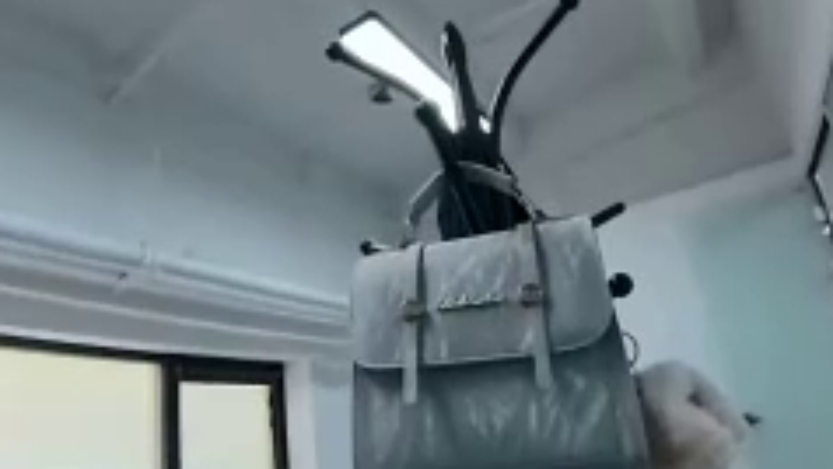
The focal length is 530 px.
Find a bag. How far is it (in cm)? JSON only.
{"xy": [488, 348], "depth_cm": 34.7}
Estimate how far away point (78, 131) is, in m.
2.364
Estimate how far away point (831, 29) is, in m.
1.477
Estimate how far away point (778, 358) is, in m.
2.501
